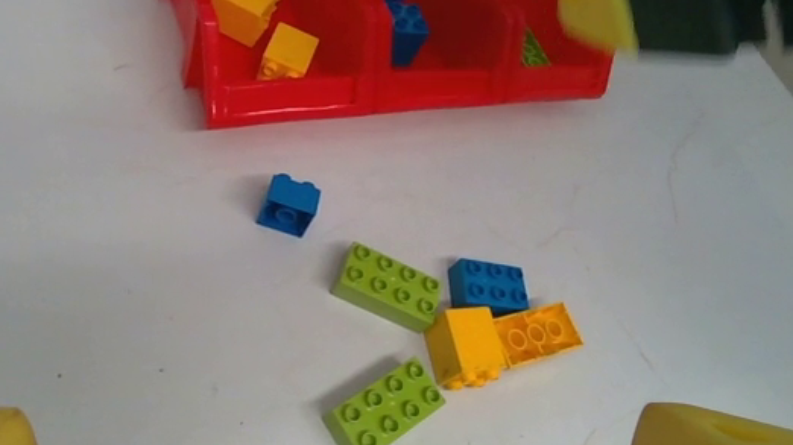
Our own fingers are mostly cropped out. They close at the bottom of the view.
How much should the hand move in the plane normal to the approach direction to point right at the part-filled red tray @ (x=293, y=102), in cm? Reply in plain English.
The in-plane displacement from the gripper axis to the part-filled red tray @ (x=293, y=102) amounts to 2.3 cm to the left and 3.2 cm down.

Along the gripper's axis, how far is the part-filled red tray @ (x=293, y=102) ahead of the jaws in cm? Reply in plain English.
The along-axis distance from the fingertips to the part-filled red tray @ (x=293, y=102) works out to 32.0 cm.

